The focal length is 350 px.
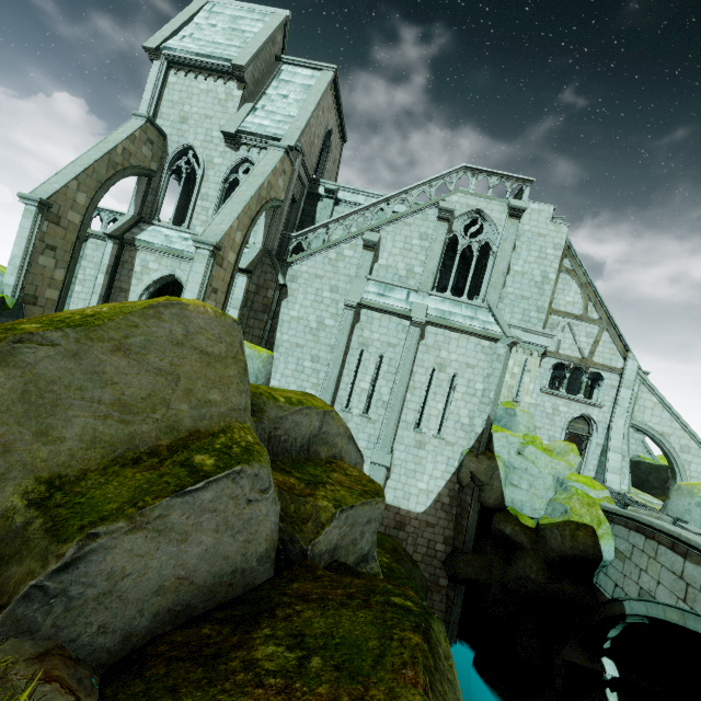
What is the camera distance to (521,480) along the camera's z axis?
1475cm

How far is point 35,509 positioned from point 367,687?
11.2 ft

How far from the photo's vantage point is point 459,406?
1597cm

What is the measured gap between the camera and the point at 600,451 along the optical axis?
1933cm

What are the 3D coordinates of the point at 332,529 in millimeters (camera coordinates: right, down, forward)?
(-298, 2954, 5781)

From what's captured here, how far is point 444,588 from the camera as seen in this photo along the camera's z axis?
49.6 ft

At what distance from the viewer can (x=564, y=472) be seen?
46.6ft

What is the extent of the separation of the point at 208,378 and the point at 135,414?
3.77 ft

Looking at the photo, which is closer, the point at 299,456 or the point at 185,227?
the point at 299,456

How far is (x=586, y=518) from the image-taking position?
12.5 meters

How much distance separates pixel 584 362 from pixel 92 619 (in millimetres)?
22538

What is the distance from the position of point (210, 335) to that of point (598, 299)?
21439mm

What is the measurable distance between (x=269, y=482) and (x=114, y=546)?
1929 mm

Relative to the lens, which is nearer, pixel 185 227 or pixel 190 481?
pixel 190 481

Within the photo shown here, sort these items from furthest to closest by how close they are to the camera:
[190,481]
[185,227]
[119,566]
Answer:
[185,227] → [190,481] → [119,566]

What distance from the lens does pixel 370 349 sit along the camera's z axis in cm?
1642

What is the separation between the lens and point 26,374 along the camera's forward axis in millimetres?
3939

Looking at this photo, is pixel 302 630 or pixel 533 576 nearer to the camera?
pixel 302 630

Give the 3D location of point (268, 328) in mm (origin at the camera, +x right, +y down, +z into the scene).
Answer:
(-4122, -1134, 17703)

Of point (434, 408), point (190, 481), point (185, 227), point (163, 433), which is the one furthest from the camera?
point (185, 227)

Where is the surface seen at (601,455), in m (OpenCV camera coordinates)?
(13.74, 5.72, 19.16)

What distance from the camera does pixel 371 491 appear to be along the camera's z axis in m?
7.12

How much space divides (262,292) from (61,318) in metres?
12.4
